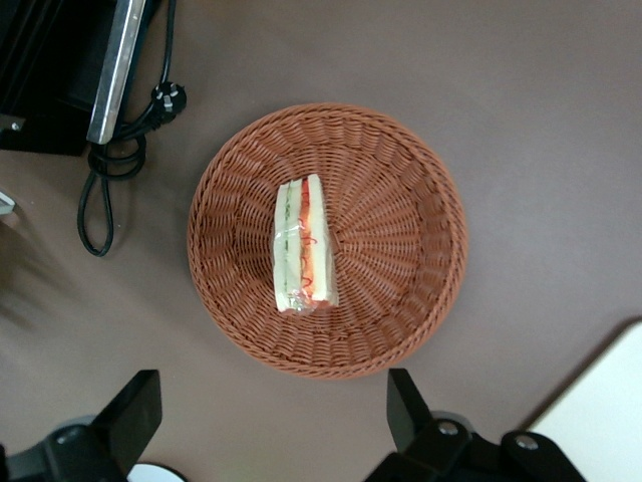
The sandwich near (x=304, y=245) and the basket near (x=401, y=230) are 12.5 centimeters apart.
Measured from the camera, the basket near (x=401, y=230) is 43.6 centimeters away.
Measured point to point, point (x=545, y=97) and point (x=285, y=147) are 28.4 centimeters apart.
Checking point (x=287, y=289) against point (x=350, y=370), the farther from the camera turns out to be point (x=350, y=370).
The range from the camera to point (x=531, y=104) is 41.6 centimeters.
